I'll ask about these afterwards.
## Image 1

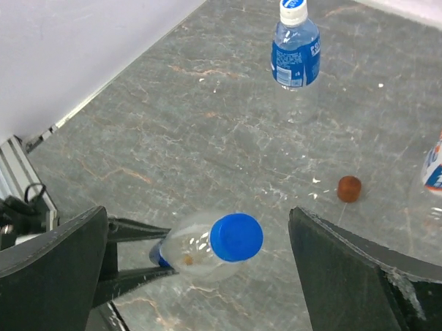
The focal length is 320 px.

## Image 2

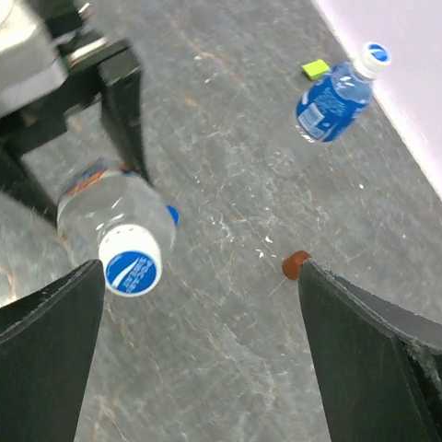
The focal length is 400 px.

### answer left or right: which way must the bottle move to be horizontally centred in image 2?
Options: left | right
left

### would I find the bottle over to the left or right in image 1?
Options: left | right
right

